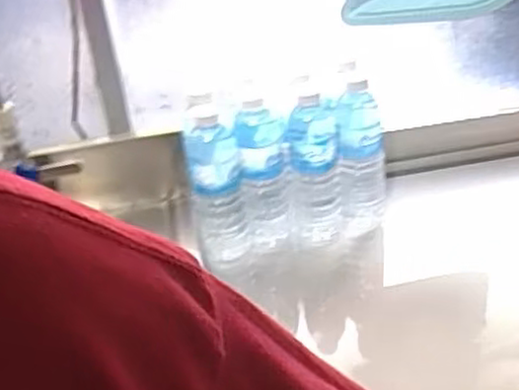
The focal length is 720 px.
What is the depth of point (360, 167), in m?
0.870
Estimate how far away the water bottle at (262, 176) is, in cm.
88.6
